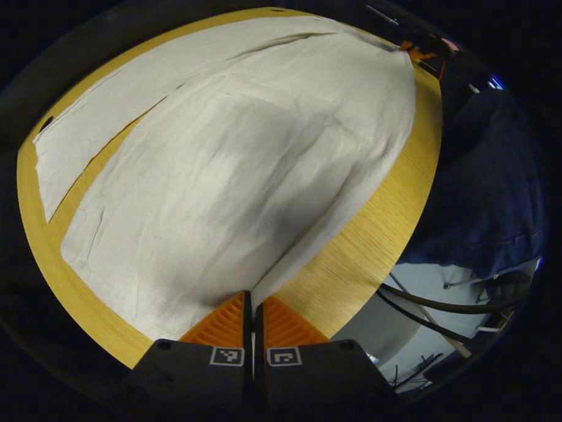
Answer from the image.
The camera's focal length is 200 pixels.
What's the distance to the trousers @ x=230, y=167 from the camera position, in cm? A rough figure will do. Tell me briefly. Measured from the camera, the trousers @ x=230, y=167 is 16 cm away.
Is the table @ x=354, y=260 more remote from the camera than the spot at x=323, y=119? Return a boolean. false
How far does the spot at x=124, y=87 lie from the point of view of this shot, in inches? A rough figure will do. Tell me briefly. Measured from the camera, the spot at x=124, y=87 is 6 in away.
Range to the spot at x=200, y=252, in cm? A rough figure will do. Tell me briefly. Relative to the camera, the spot at x=200, y=252 sits at a depth of 14 cm.
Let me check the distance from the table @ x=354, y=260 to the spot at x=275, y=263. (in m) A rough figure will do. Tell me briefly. From the table @ x=354, y=260 to the spot at x=275, y=263 it is 0.07 m.
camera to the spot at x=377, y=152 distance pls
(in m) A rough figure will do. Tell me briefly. The z-distance from the camera to the spot at x=377, y=152 is 0.18 m.
